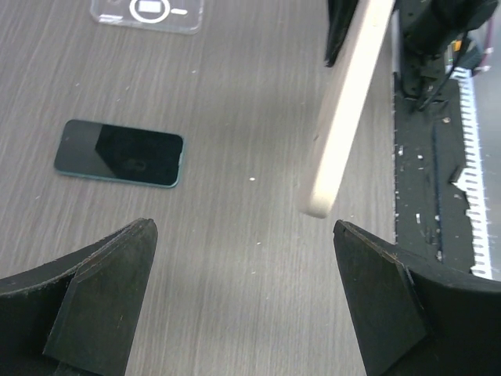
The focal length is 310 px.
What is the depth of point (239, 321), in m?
0.34
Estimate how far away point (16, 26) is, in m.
0.41
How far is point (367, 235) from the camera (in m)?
0.12
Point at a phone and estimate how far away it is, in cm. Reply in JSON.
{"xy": [96, 150], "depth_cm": 36.9}
